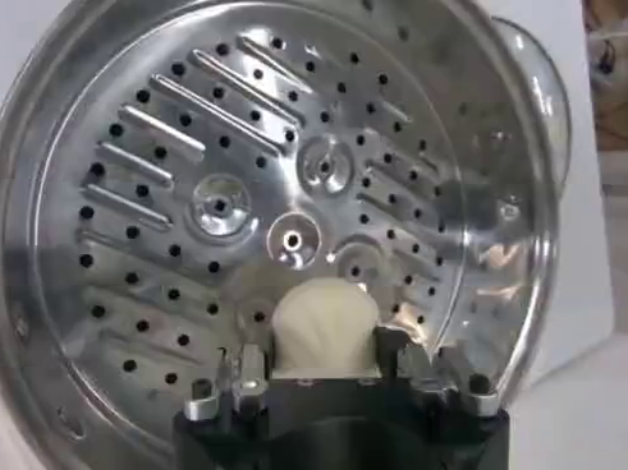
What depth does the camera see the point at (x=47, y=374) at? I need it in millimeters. Approx. 175 millimeters.
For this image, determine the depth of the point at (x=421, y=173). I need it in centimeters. Approx. 29.9 centimeters.
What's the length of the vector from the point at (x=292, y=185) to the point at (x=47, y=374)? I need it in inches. Approx. 6.3 inches.
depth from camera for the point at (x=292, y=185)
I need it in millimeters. Approx. 259 millimeters.
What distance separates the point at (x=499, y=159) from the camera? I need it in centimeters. Approx. 27.5 centimeters.
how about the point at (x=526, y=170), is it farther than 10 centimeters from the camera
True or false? True.
